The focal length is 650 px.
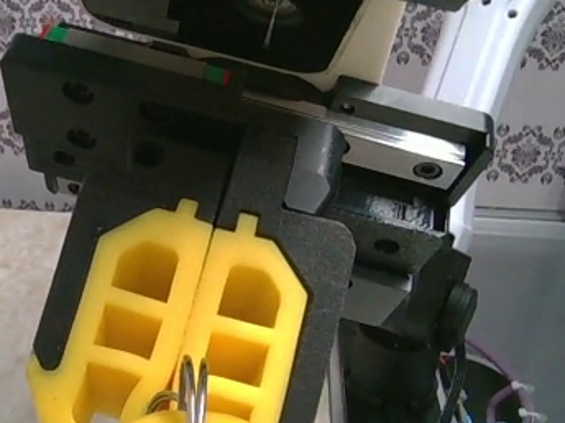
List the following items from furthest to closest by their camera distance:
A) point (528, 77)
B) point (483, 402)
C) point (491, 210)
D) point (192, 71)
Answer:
point (491, 210)
point (528, 77)
point (483, 402)
point (192, 71)

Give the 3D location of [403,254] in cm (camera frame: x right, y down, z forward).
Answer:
(2.8, 1.0, 15.8)

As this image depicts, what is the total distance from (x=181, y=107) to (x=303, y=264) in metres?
0.038

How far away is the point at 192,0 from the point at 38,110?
0.151ft

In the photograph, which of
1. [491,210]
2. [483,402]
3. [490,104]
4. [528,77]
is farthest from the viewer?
[491,210]

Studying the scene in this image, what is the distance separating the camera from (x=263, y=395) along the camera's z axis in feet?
0.365

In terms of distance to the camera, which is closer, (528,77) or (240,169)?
(240,169)

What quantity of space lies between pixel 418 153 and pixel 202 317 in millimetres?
58

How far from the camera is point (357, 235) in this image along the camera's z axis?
0.153 m

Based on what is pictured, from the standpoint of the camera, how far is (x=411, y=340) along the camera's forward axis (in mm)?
449

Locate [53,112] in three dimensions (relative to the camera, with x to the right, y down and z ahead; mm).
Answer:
(-48, -21, 129)

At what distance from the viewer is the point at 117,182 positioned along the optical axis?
121mm

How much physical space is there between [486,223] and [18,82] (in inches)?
27.30

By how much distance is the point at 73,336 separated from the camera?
0.110 metres

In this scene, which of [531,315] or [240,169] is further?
[531,315]

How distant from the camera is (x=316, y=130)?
0.427ft

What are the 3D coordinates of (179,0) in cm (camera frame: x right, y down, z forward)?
(-1.7, -3.5, 10.5)

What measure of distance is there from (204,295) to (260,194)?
0.022 metres

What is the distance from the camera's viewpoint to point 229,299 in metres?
0.123

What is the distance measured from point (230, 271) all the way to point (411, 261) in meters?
0.058

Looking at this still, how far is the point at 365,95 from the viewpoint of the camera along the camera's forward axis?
0.470 ft

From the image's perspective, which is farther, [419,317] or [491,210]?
[491,210]

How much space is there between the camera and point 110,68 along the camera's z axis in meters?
0.125
